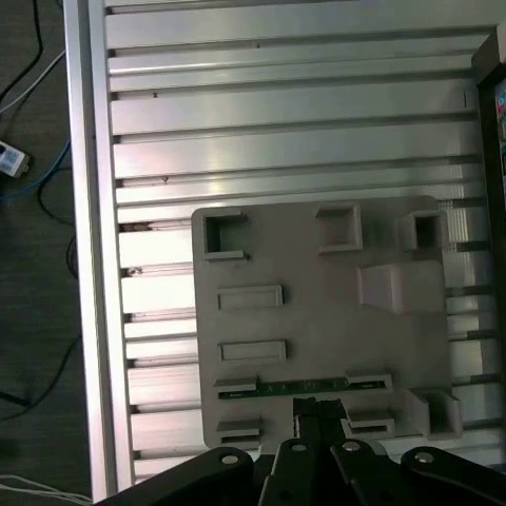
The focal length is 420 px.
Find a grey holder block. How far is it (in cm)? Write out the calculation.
Pixel: (434, 411)
Edges: (409, 415), (461, 411)
Apparent size = sqrt((461 - 409)^2 + (415 - 411)^2) = 52 px
Actual size: about 4.3 cm
Distance from the camera = focal length * actual size / apparent size = 420 * 4.3 / 52 = 34.7 cm
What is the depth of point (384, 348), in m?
0.36
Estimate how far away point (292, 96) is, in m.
0.38
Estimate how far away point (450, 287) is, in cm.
37.1
